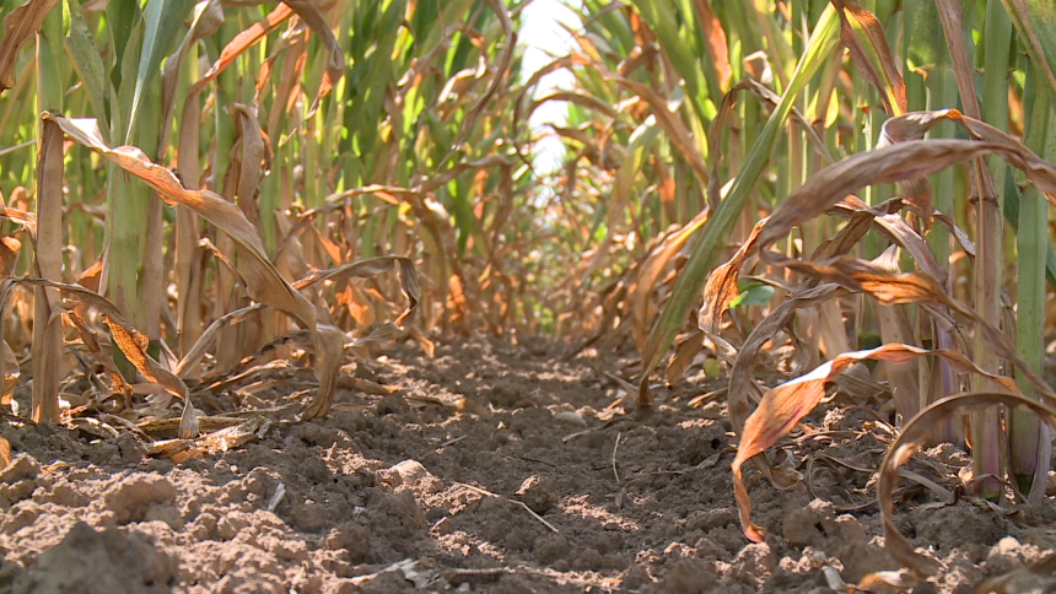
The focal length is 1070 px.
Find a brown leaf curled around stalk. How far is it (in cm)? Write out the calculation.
Pixel: (240, 233)
Endpoints: (46, 113), (338, 358)
Span in the image = √((338 − 46)² + (358 − 113)²) = 381 px
Physical span ≈ 32.7 cm
Depth = focal length × physical span ÷ span in the image = 1070 × 32.7 ÷ 381 = 91.8 cm
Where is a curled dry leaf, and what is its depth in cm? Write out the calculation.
Pixel: (807, 399)
Endpoints: (733, 460), (959, 352)
Span in the image = √((959 − 733)² + (460 − 352)²) = 250 px
Physical span ≈ 17.5 cm
Depth = focal length × physical span ÷ span in the image = 1070 × 17.5 ÷ 250 = 74.9 cm
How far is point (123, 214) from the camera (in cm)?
110.2
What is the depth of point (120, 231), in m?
1.10
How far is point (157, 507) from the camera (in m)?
0.78
